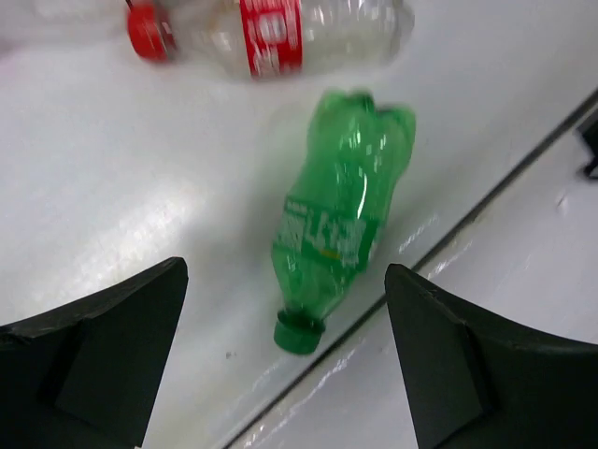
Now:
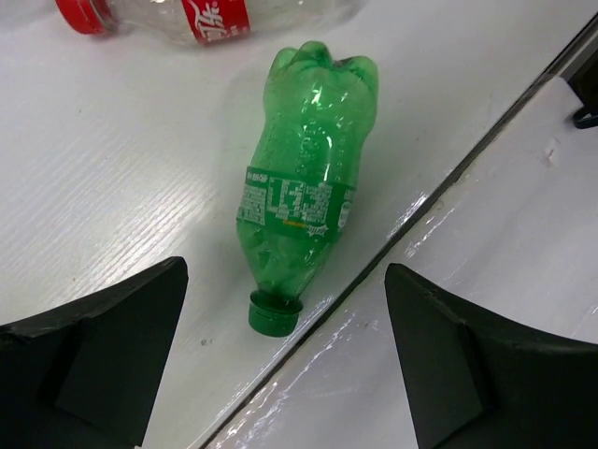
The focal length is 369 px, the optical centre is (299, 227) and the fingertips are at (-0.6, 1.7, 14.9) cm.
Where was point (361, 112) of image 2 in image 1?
[396, 156]
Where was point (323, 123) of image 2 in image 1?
[362, 163]
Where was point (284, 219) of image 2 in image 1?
[321, 249]
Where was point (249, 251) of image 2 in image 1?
[282, 273]
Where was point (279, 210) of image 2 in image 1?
[317, 240]
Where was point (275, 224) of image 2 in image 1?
[311, 253]
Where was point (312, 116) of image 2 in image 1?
[352, 156]
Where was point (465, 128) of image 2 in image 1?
[485, 173]
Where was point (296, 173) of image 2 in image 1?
[334, 207]
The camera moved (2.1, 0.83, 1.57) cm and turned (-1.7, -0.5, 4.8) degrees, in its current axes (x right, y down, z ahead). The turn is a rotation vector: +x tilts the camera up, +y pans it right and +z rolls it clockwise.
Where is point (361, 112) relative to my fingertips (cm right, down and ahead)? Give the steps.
Match in image 1: (396, 156)
Lens distortion: small
Corrected for the turn = (396, 156) rotated by (1.7, 0.5, -4.8) degrees = (393, 136)
Parallax in x = 393 − 361 = 32 px
Pixels from centre = 393 − 299 = 94 px
Depth = (focal length × move right − pixels from centre × move ahead) ÷ parallax = (369 × 2.1 − 94 × 1.57) ÷ 32 = (774.9 − 147.58) ÷ 32 = 627.32 ÷ 32 = 19.6 cm
Right of the camera = (x − centre x) × depth ÷ focal length = (361 − 299) × 19.6 ÷ 369 = 3.3 cm
Down from the camera = (y − centre y) × depth ÷ focal length = (112 − 227) × 19.6 ÷ 369 = -6.1 cm
Offset = (right, down, depth) − fingertips = (3.3, -6.1, 19.6) − (-0.6, 1.7, 14.9) = (3.9, -7.8, 4.7) cm
Would closing now pinch that exact spot? no
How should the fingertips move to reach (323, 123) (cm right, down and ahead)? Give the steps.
Match in image 1: (362, 163)
Lens distortion: small
Corrected for the turn = (362, 163) rotated by (1.7, 0.5, -4.8) degrees = (360, 146)
Parallax in x = 360 − 323 = 37 px
Pixels from centre = 360 − 299 = 61 px
Depth = (focal length × move right − pixels from centre × move ahead) ÷ parallax = (369 × 2.1 − 61 × 1.57) ÷ 37 = (774.9 − 95.77) ÷ 37 = 679.13 ÷ 37 = 18.4 cm
Right of the camera = (x − centre x) × depth ÷ focal length = (323 − 299) × 18.4 ÷ 369 = 1.2 cm
Down from the camera = (y − centre y) × depth ÷ focal length = (123 − 227) × 18.4 ÷ 369 = -5.2 cm
Offset = (right, down, depth) − fingertips = (1.2, -5.2, 18.4) − (-0.6, 1.7, 14.9) = (1.8, -6.9, 3.5) cm
Would closing now pinch that exact spot? no
